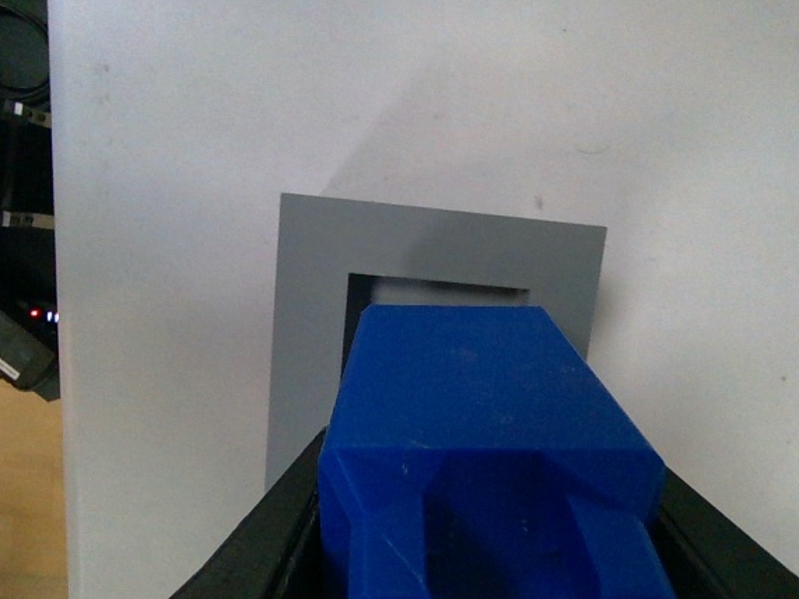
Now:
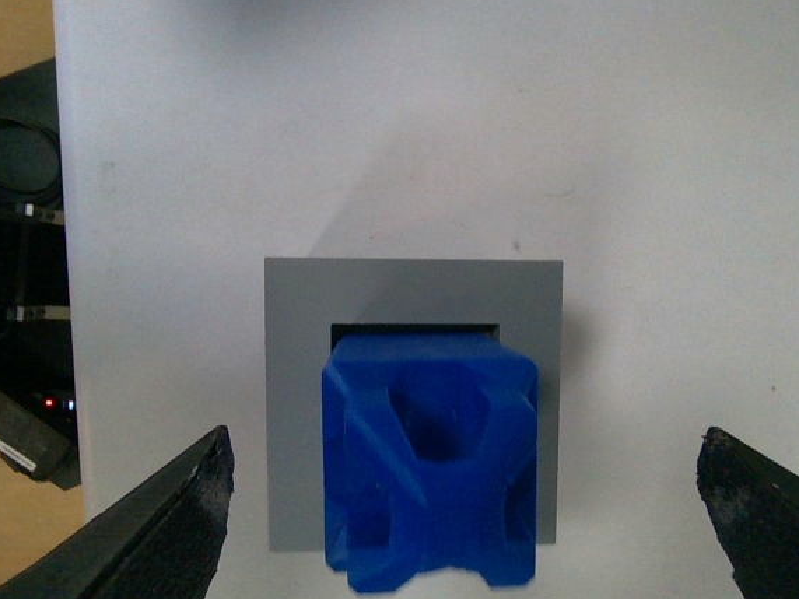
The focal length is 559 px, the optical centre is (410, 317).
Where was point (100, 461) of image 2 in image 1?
[81, 388]
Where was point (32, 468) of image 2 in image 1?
[16, 376]
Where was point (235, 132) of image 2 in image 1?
[247, 44]
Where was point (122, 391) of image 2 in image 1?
[108, 317]
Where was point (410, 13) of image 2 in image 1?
out of view
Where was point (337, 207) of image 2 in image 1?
[353, 141]
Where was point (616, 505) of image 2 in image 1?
hidden
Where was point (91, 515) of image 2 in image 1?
[71, 442]
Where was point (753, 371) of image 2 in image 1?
[766, 358]
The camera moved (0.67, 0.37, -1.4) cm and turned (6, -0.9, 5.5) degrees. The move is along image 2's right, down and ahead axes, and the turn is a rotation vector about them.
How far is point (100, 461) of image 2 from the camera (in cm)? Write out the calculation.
Match in image 1: (81, 388)
Lens distortion: small
Without the rotation = (81, 388) rotated by (-6, 0.9, -5.5) degrees = (97, 479)
Disparity in y = 479 - 461 = 18 px
Pixels from centre = 479 - 317 = 162 px
Depth = (focal length · move down - pixels from centre · move ahead) / disparity = (559 · 0.37 - 162 · (-1.4)) / 18 = (206.83 - (-226.8)) / 18 = 433.63 / 18 = 24.1 cm
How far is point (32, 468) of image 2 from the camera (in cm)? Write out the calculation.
Match in image 1: (16, 376)
Lens distortion: small
Without the rotation = (16, 376) rotated by (-6, 0.9, -5.5) degrees = (32, 473)
Disparity in y = 473 - 468 = 5 px, too small to triangulate
Depth by eye ≈ 76.8 cm
